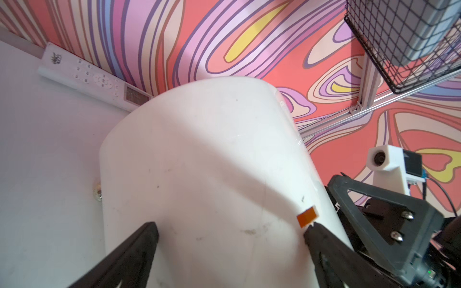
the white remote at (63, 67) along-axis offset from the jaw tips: 176 millimetres
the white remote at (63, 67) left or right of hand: left
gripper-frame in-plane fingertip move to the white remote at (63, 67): left 230 millimetres, up 73 millimetres
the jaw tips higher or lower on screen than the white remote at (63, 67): lower
